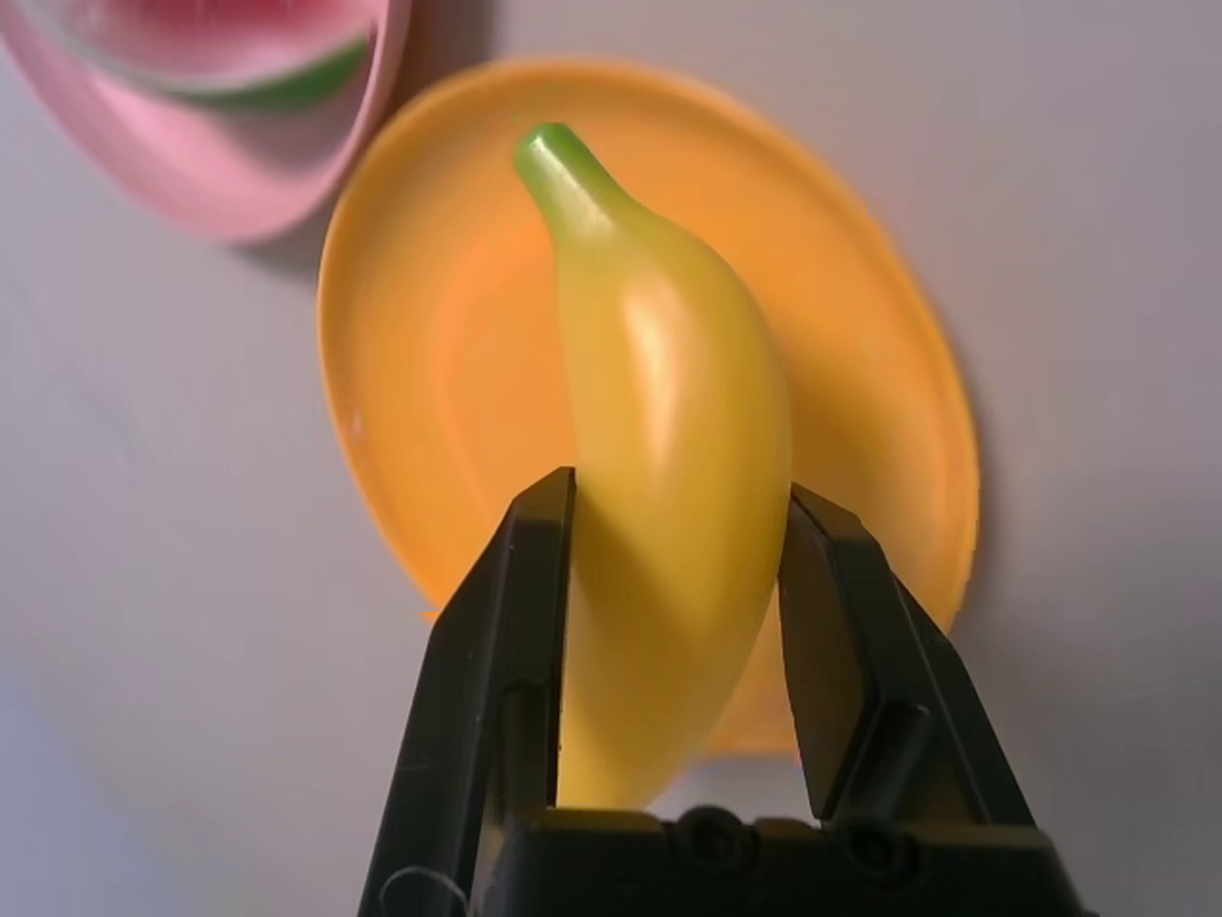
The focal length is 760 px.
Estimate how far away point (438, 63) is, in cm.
19.4
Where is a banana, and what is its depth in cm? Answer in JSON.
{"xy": [673, 367], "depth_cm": 10.3}
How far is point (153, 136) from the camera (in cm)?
25.1
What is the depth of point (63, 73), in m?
0.254
